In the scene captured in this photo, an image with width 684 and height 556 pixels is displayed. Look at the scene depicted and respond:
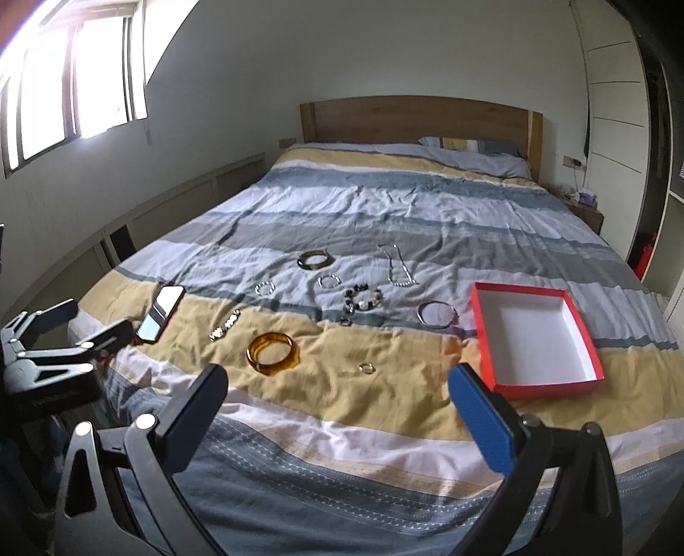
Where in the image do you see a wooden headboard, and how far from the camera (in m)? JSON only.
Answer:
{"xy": [421, 120], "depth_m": 1.522}

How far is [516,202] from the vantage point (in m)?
0.872

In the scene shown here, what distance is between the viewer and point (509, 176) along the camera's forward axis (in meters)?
1.238

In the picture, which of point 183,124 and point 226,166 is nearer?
point 183,124

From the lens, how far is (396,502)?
19.2 cm

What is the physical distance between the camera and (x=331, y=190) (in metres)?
1.059

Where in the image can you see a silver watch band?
[225,326]

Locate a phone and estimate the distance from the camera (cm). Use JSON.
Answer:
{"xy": [161, 313], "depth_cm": 48.3}

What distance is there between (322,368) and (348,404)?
2.56 inches

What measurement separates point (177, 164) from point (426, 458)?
6.066ft

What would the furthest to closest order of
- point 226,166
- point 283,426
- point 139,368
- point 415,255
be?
point 226,166
point 415,255
point 139,368
point 283,426

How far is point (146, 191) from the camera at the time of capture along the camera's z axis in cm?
116.1

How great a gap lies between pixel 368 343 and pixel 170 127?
1733mm

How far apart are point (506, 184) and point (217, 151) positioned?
1.936m

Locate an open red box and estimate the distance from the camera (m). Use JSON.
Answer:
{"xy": [535, 338], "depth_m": 0.339}

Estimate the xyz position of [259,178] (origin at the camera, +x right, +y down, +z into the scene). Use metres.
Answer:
(-0.696, -0.974, 2.113)

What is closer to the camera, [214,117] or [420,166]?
[420,166]

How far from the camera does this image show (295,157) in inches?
60.30

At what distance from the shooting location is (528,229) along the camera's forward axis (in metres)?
0.658

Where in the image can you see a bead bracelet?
(362,305)

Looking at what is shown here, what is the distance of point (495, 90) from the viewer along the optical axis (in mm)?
1205

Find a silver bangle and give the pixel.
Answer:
(437,314)

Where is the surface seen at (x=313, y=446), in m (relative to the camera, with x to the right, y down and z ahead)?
(-0.027, 0.173, 0.250)
